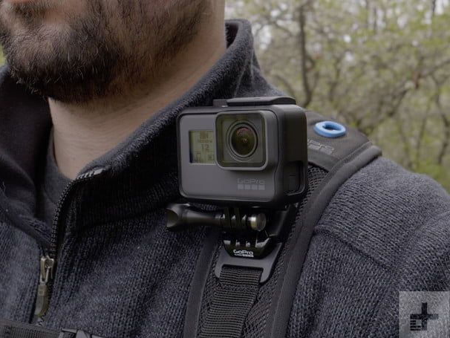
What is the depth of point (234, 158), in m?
0.45
